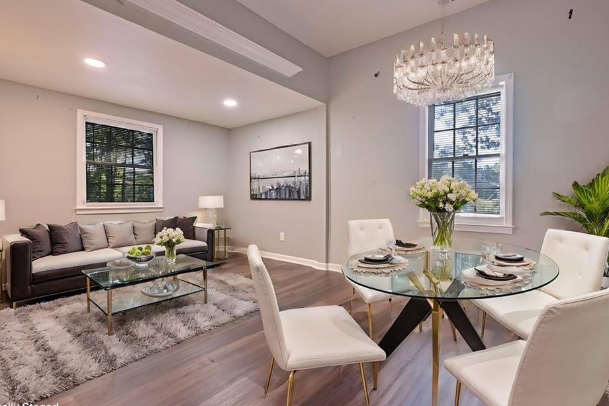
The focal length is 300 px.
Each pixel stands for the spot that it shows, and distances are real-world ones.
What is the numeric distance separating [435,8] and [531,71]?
4.03 ft

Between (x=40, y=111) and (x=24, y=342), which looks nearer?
(x=24, y=342)

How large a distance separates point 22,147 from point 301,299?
3.90 m

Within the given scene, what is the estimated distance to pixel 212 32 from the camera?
2.83 metres

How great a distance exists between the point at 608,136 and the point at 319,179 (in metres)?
3.15

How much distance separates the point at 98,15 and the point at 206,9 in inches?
37.6

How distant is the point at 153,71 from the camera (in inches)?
129

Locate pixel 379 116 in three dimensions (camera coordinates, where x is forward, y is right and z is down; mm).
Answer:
(4032, 1012, -1169)

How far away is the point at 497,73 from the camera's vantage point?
318 cm

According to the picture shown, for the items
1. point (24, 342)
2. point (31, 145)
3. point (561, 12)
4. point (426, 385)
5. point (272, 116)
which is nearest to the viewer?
point (426, 385)

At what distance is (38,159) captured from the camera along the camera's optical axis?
148 inches

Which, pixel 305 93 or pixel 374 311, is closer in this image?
pixel 374 311

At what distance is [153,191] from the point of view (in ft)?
16.3

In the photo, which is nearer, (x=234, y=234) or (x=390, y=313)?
(x=390, y=313)

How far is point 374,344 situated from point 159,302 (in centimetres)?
217

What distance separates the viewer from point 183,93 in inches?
156

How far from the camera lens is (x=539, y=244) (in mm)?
3011

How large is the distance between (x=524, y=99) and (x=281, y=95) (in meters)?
2.79

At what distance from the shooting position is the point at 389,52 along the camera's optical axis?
12.9 ft

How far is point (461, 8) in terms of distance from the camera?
3.37 metres

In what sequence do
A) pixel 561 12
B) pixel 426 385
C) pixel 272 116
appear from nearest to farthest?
pixel 426 385, pixel 561 12, pixel 272 116

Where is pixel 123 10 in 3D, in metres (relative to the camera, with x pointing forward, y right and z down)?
(2.33, -1.43, -1.51)

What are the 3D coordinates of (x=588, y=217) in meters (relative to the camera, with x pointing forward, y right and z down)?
(2.57, 2.41, 0.12)
